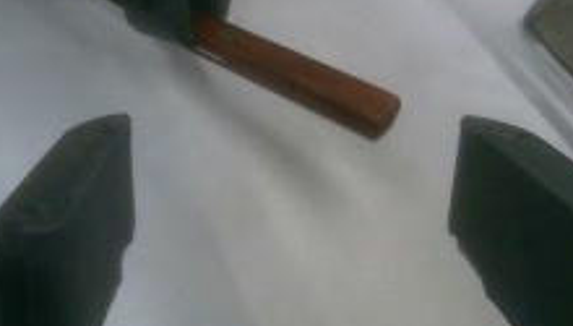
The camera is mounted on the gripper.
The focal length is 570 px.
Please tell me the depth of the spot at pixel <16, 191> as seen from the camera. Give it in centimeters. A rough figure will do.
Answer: The spot at pixel <16, 191> sits about 7 cm away.
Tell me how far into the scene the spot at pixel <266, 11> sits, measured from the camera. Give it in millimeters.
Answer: It's roughly 235 mm from the lens.
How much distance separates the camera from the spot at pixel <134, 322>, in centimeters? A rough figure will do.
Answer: About 16 cm from the camera.
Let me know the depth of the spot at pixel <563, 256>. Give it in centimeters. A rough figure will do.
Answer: Its depth is about 8 cm.
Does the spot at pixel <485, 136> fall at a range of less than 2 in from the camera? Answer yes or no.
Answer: No.
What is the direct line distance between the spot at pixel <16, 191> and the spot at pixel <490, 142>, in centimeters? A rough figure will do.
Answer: Roughly 7 cm.
